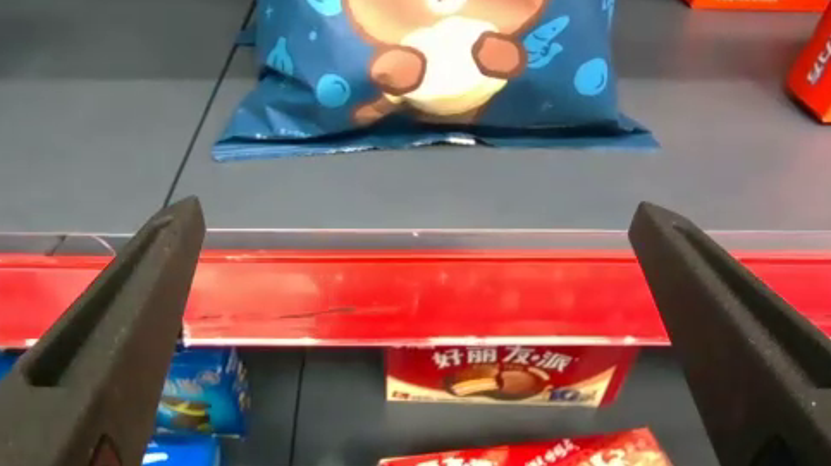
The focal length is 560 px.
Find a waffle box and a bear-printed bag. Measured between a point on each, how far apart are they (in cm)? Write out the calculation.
Waffle box: pixel (539, 375), depth ≈ 58.1 cm
Bear-printed bag: pixel (436, 26), depth ≈ 22.9 cm
Gap across the image ≈ 27.2 cm
Depth gap = 58.1 − 22.9 = 35.2 cm
Total distance = √(gap across the image² + depth gap²) = √(27.2² + 35.2²) = 44.5 cm
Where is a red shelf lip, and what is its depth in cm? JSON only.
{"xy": [534, 296], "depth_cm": 22.5}
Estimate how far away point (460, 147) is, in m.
0.276
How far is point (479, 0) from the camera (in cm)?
22.5
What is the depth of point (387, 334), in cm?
23.2
